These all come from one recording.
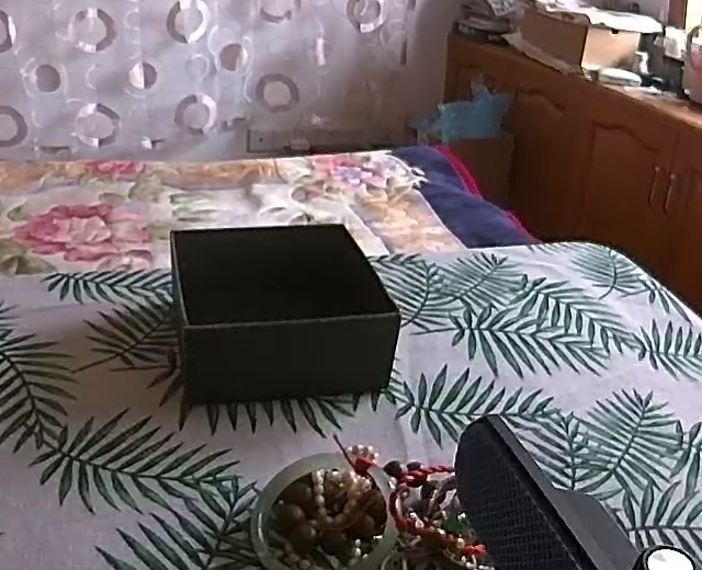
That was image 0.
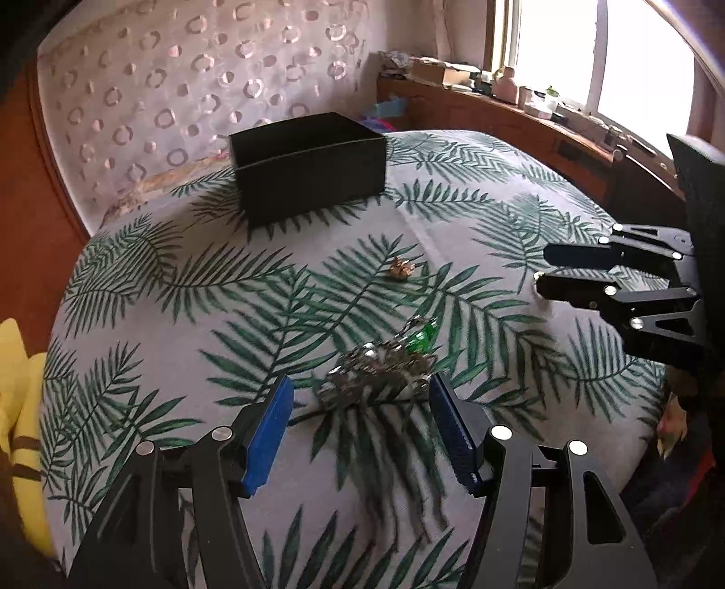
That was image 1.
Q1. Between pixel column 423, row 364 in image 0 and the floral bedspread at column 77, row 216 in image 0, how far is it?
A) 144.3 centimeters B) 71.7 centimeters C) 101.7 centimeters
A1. C

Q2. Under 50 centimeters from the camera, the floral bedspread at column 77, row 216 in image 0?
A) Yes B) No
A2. B

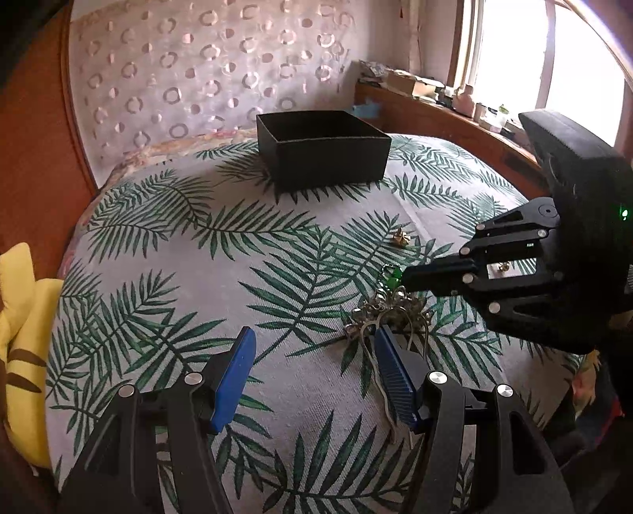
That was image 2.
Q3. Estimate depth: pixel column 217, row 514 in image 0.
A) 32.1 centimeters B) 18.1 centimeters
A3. A

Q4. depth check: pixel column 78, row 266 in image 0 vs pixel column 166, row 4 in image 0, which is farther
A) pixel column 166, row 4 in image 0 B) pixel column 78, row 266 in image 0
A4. A

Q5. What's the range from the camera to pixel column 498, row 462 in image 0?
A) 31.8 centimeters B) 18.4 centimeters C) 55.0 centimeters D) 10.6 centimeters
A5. D

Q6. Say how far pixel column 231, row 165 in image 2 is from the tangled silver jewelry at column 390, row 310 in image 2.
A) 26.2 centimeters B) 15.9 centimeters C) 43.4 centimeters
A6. A

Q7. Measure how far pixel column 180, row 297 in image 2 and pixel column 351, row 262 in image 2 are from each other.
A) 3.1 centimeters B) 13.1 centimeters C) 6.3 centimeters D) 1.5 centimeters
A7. B

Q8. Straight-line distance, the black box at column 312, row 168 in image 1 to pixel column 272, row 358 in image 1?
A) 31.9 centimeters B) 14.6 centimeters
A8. B

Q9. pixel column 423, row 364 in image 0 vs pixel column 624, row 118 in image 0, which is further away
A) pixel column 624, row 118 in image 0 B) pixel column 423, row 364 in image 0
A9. A

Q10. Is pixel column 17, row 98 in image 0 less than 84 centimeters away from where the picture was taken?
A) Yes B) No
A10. B

